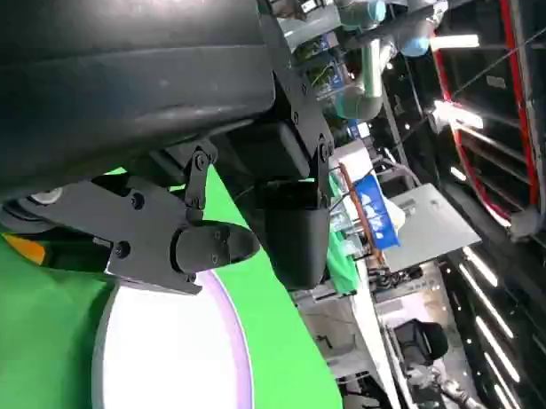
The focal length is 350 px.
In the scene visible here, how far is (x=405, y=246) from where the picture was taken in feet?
4.632

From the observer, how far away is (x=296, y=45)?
5.601ft

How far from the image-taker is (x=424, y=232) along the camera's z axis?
56.09 inches

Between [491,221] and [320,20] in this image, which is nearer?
[320,20]

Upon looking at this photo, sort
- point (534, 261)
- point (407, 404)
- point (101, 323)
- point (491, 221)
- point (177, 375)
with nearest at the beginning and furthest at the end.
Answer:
1. point (101, 323)
2. point (177, 375)
3. point (407, 404)
4. point (534, 261)
5. point (491, 221)

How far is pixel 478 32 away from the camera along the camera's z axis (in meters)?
4.894

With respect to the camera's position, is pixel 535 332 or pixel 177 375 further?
pixel 535 332

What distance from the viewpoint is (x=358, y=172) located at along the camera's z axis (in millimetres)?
2171

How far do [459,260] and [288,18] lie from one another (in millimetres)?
5178

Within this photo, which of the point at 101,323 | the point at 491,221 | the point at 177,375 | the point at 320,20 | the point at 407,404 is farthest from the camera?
the point at 491,221

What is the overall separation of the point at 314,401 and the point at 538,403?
20.292 feet

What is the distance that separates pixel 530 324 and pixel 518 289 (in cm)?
53.5

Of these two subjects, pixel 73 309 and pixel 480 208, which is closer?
pixel 73 309

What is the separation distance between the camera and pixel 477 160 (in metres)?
5.773

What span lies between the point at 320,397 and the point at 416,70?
6086 mm

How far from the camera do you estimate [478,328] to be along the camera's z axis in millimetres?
5231

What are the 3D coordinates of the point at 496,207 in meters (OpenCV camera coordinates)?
(3.559, 0.043, 5.434)

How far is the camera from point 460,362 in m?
5.212

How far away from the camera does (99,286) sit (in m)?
0.250

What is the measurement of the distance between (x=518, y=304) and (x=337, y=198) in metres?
5.494

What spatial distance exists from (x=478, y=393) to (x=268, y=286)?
6.164 metres

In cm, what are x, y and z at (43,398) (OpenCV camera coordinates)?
(-12.0, 10.2, 18.4)

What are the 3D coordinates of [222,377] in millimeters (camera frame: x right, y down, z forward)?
(-49, 168, 337)
